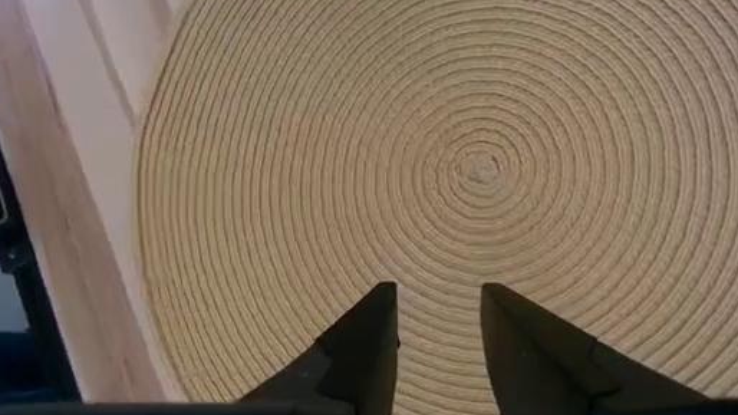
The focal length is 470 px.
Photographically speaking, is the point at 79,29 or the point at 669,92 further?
the point at 79,29

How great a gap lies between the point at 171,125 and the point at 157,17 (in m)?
0.064

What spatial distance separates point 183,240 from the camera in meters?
0.247

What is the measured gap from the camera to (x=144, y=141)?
26.2 centimetres

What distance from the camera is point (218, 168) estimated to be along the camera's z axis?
0.805ft

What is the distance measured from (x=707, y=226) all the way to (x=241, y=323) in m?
0.206

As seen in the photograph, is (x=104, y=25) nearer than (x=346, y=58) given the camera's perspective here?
No

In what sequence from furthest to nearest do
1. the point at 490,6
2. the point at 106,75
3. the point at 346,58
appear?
the point at 106,75 > the point at 346,58 > the point at 490,6

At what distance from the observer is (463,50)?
20.9 cm

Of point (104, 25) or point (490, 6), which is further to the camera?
point (104, 25)

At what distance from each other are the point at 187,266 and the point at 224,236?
27 mm

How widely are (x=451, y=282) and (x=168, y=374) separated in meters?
0.154

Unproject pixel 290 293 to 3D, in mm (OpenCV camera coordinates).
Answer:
(-37, 41, 224)

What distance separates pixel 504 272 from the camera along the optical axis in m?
0.193

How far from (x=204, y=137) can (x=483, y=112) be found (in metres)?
0.142

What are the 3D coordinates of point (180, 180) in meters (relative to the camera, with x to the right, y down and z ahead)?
(-0.098, -0.014, 0.252)

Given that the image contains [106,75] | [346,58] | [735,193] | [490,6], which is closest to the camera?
[735,193]

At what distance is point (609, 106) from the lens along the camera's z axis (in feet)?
0.612

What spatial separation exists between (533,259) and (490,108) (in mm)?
67

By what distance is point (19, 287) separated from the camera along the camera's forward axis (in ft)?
0.930

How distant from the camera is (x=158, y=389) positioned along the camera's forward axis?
0.245 meters

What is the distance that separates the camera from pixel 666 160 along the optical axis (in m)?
0.176

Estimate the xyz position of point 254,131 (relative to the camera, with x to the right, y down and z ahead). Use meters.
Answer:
(-0.056, -0.038, 0.240)
